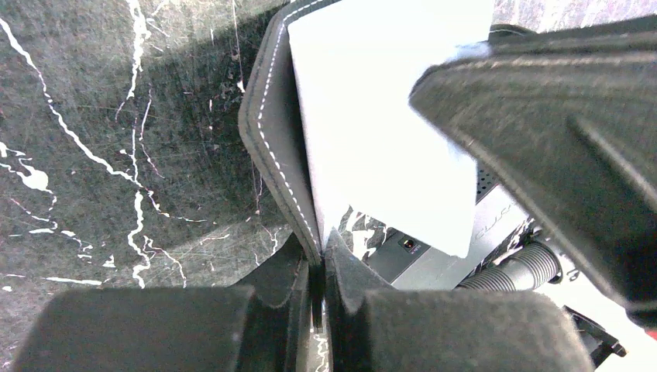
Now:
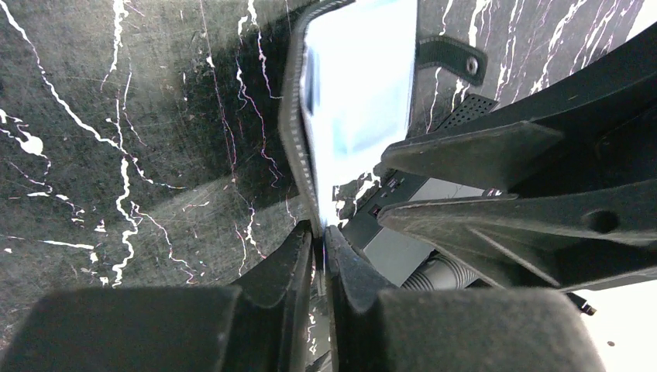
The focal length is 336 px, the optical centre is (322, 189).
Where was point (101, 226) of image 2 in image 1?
[110, 262]
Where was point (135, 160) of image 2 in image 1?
[151, 193]
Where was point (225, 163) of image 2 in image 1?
[249, 195]
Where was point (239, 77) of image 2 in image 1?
hidden
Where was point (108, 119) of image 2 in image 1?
[122, 151]
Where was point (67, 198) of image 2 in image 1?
[73, 234]
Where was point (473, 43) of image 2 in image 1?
hidden
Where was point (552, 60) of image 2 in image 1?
hidden
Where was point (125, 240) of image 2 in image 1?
[136, 275]
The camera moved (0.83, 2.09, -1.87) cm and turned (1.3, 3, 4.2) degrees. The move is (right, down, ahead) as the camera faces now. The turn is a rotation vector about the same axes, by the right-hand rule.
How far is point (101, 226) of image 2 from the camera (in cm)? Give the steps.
Same point in image 1: (110, 262)
Lens distortion: small
Without the rotation = (110, 262) rotated by (-1.3, -3, -4.2) degrees = (90, 289)
Shift in y = 289 − 226 = 63 px
Pixels from centre = 289 − 189 = 100 px
Depth = (focal length × move down − pixels from centre × move ahead) ÷ shift = (336 × 2.09 − 100 × (-1.87)) ÷ 63 = (702.24 − (-187)) ÷ 63 = 889.24 ÷ 63 = 14.1 cm
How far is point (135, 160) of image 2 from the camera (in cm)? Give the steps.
Same point in image 1: (151, 193)
Lens distortion: small
Without the rotation = (151, 193) rotated by (-1.3, -3, -4.2) degrees = (129, 214)
Shift in y = 214 − 160 = 54 px
Pixels from centre = 214 − 189 = 25 px
Depth = (focal length × move down − pixels from centre × move ahead) ÷ shift = (336 × 2.09 − 25 × (-1.87)) ÷ 54 = (702.24 − (-46.75)) ÷ 54 = 748.99 ÷ 54 = 13.9 cm
